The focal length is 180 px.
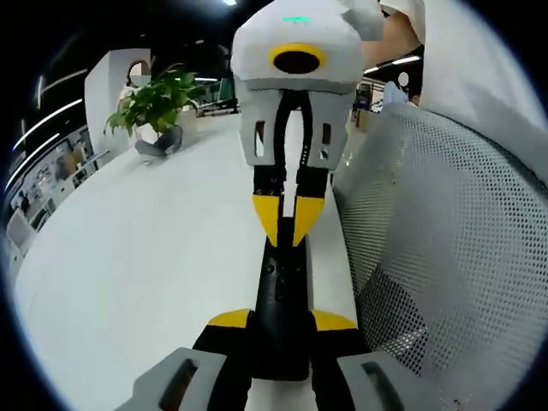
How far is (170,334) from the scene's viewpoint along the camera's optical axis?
0.10m

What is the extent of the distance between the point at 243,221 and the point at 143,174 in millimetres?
375

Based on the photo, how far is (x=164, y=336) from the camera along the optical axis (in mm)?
99

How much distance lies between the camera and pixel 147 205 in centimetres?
24.4

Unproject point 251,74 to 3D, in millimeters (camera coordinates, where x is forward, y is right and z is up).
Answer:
(81, -19, 88)

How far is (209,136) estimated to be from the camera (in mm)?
590

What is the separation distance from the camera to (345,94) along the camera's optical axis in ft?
0.32

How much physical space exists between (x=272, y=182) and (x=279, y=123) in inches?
1.75

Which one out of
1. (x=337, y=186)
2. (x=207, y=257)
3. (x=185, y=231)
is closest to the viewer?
(x=207, y=257)

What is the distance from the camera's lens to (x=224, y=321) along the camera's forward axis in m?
0.09

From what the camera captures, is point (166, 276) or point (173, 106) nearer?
point (166, 276)

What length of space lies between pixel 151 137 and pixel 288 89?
60.4cm

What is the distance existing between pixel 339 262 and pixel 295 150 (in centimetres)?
32.3

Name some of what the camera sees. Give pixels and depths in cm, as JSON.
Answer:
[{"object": "long plastic remote control", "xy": [280, 301], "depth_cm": 10.8}, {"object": "white table", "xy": [145, 257], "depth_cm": 16.1}]

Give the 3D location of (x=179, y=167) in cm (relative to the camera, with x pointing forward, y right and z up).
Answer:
(35.8, -24.2, 12.5)

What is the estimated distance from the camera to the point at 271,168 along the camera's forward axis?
12.4cm

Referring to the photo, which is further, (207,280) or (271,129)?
(207,280)

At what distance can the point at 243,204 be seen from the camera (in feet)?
0.77
